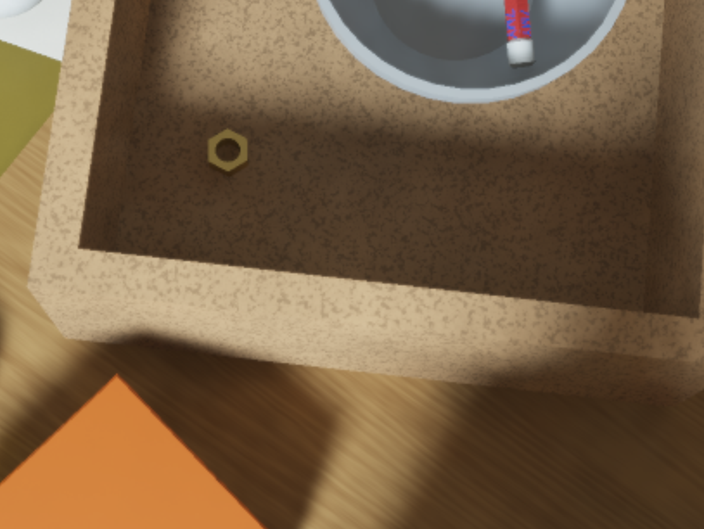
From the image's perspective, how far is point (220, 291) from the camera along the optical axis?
1.386 ft

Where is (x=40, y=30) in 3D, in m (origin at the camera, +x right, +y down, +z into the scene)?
(-0.107, -0.081, 0.521)

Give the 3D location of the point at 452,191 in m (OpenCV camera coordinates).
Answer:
(0.033, -0.024, 0.508)

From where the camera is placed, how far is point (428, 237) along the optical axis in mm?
503

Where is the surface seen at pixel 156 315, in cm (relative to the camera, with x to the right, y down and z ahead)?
(-5.7, 1.5, 44.0)

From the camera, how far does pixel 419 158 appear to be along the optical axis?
1.672 ft

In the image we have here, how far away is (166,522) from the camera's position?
428 mm

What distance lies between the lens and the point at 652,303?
1.600 ft

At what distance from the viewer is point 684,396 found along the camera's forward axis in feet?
1.563

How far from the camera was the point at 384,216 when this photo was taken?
0.504 metres

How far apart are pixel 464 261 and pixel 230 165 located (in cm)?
8.3

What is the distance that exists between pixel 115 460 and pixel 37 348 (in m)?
0.075

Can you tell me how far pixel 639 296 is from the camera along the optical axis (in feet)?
1.646

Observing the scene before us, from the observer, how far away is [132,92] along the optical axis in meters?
0.499
